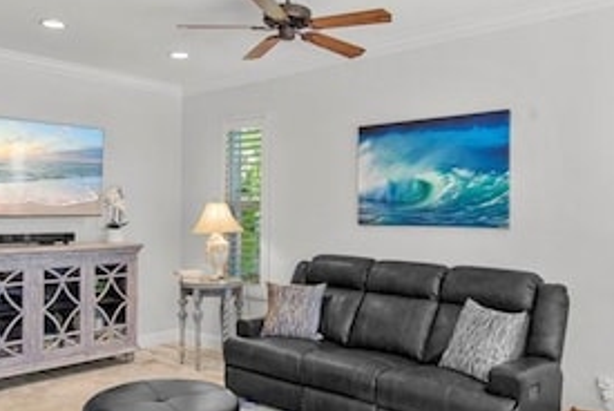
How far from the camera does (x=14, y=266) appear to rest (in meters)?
4.57

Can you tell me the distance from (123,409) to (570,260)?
277 centimetres

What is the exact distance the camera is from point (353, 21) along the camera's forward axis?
3117 millimetres

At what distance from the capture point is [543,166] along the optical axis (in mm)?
4070

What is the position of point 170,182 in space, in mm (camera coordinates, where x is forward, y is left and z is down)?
(6284, 1402, -232)

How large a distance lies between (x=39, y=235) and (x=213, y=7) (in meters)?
2.48

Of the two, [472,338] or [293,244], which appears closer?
[472,338]

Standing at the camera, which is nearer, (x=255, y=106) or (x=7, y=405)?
(x=7, y=405)

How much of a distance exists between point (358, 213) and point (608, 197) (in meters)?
1.79

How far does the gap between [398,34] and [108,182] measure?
2900 mm

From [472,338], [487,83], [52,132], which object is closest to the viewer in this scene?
[472,338]

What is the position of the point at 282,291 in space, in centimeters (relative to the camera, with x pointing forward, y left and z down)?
(456, 20, 63)

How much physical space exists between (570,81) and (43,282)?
13.0 feet

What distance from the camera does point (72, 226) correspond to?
17.8ft

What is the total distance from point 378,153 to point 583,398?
2148mm

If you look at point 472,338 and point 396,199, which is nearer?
point 472,338

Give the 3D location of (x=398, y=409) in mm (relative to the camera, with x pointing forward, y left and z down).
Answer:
(3520, -493, 1137)

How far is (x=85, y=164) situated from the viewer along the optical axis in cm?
546

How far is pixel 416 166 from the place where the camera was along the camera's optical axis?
15.3ft

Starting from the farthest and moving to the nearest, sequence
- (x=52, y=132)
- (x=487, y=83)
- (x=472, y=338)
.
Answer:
(x=52, y=132), (x=487, y=83), (x=472, y=338)

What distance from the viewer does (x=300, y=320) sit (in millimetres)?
4398

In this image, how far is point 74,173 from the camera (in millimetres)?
5378

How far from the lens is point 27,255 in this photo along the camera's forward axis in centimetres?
465
